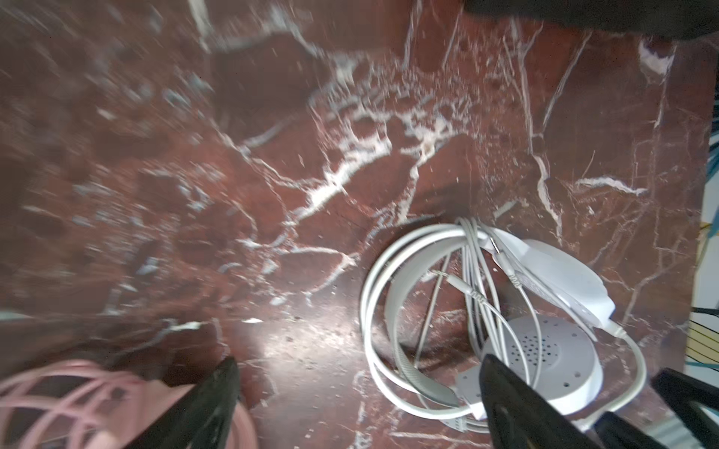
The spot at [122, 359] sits 8.3 inches from the camera.
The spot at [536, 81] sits 10.9 inches from the camera.
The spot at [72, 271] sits 7.6 inches from the camera.
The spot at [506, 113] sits 10.7 inches from the camera.
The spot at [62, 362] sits 7.2 inches from the camera.
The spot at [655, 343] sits 15.2 inches from the camera.
